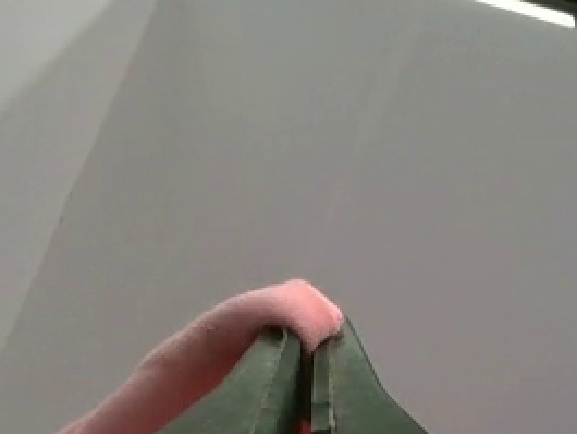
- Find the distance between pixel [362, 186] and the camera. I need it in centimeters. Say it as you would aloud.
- One hundred two centimetres
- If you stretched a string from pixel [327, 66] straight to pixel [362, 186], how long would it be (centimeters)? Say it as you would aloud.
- Seventeen centimetres
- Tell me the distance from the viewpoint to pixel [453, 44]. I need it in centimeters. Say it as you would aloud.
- One hundred centimetres
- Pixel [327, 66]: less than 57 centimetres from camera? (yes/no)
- No
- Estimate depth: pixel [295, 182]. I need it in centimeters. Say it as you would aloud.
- One hundred seven centimetres
